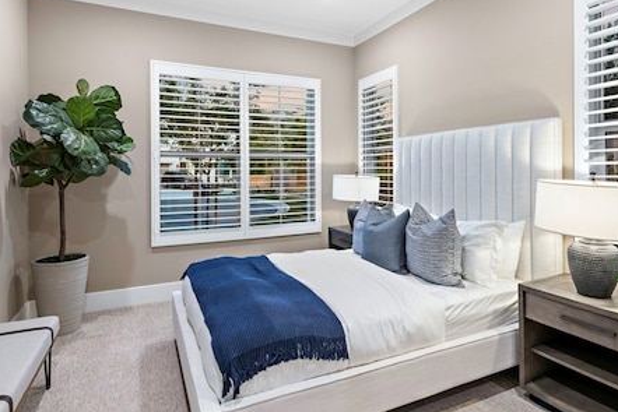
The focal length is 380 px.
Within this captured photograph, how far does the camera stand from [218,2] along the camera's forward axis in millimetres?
3724

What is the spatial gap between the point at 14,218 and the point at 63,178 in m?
0.48

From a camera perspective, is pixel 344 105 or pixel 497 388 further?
pixel 344 105

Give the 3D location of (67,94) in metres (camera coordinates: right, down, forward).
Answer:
(-2.24, -1.06, 3.63)

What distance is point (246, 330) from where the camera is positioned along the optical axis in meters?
1.78

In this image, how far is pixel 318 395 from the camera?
1.83 meters

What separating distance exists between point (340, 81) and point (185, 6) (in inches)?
76.3

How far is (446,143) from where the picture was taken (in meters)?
3.18

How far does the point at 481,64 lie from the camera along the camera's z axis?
2943mm

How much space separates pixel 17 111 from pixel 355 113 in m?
3.38

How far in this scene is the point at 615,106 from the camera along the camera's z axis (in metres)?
2.10

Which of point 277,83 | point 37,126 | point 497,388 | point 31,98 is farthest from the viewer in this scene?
point 277,83

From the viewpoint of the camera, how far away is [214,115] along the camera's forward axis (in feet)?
13.5

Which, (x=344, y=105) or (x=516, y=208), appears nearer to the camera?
(x=516, y=208)

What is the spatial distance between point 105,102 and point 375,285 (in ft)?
8.75

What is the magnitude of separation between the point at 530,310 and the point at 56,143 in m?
3.52

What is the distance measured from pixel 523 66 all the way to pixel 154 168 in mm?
3421

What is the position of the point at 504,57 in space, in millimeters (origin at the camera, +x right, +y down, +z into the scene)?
(1494, -1138, 2737)

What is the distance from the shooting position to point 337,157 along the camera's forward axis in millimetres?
4766

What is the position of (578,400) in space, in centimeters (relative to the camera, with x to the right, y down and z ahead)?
(146, 104, 206)

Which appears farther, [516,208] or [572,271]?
[516,208]

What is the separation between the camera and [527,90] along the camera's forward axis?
8.48 feet

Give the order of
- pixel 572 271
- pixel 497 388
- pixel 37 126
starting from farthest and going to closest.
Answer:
1. pixel 37 126
2. pixel 497 388
3. pixel 572 271
